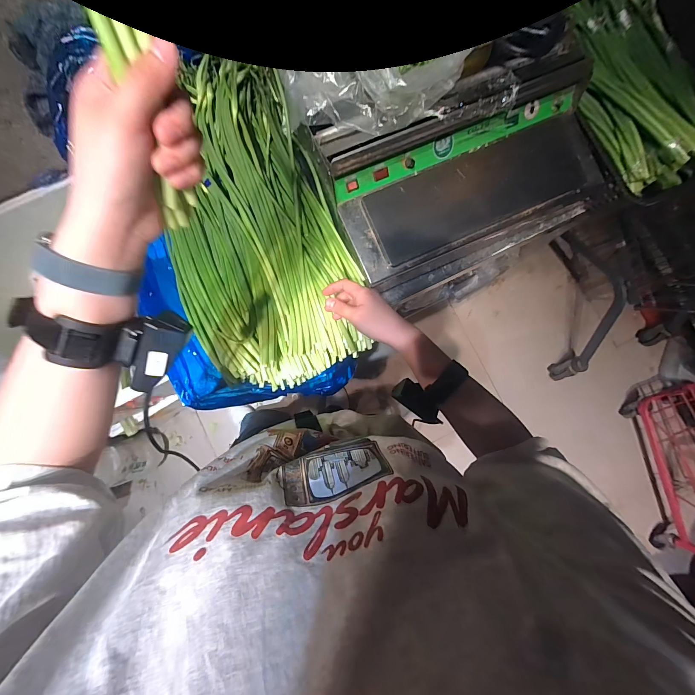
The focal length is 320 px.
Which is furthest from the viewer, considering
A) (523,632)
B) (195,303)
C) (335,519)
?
(195,303)

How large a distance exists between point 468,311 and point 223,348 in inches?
44.01

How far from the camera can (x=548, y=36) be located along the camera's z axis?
45.2cm

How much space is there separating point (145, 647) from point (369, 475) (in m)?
0.155

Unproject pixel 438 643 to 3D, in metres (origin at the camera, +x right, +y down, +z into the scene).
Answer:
(0.043, 0.140, 0.153)

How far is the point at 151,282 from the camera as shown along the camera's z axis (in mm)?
592

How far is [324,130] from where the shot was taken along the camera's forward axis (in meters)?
0.481

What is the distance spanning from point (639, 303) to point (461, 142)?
876mm

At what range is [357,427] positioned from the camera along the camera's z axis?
0.445 metres

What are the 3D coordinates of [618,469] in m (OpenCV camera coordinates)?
(1.186, 0.534, 1.407)

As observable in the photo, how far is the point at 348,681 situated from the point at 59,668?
13.4cm

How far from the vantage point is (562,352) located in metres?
1.422

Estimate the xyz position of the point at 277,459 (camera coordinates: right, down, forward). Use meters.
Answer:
(-0.069, 0.110, 0.316)

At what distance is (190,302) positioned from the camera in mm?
569

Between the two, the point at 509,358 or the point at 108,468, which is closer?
the point at 108,468

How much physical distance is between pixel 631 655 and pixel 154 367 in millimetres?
346

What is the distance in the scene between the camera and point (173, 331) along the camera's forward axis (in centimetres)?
25.7

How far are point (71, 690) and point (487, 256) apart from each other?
71.5cm

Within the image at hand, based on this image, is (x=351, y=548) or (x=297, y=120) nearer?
(x=351, y=548)

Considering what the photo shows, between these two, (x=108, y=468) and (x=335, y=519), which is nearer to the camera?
(x=335, y=519)

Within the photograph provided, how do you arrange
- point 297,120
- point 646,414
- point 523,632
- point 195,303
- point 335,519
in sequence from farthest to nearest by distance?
1. point 646,414
2. point 195,303
3. point 297,120
4. point 335,519
5. point 523,632

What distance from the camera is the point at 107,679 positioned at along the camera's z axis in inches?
5.49

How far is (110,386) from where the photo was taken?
262 mm
